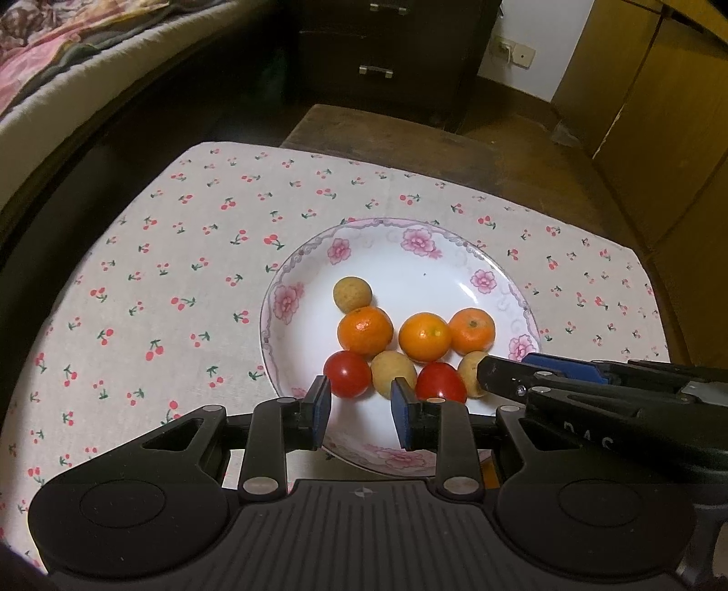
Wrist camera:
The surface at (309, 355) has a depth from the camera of 21.3 cm.
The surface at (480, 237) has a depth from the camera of 31.0 cm.
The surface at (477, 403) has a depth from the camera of 20.9 cm.
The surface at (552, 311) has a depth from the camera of 27.3 cm.
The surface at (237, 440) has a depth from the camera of 9.2 cm.
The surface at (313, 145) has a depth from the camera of 37.7 cm.
